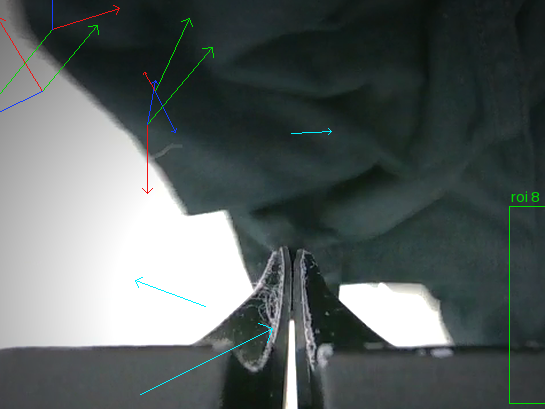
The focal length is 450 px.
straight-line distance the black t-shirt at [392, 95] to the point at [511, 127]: 4.0 cm
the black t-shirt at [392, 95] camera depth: 15.1 cm
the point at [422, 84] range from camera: 14.8 cm
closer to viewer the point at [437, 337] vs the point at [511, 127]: The point at [511, 127]
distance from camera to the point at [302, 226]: 16.9 cm
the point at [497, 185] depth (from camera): 16.1 cm
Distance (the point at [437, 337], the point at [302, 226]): 11.5 cm
